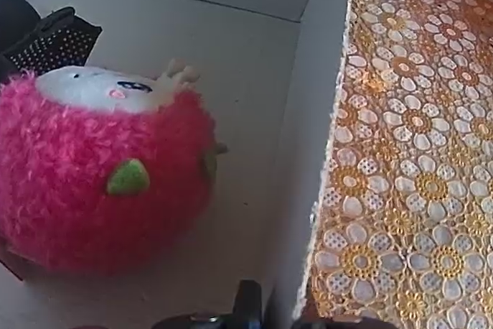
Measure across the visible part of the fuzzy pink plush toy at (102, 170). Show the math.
Actual span ≈ 7.8 cm
Opposite edges: (102, 69), (102, 275)
Span in pixels = 275 - 69 = 206 px
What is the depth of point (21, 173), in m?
0.169
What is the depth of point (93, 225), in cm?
17.2
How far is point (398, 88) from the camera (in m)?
0.335
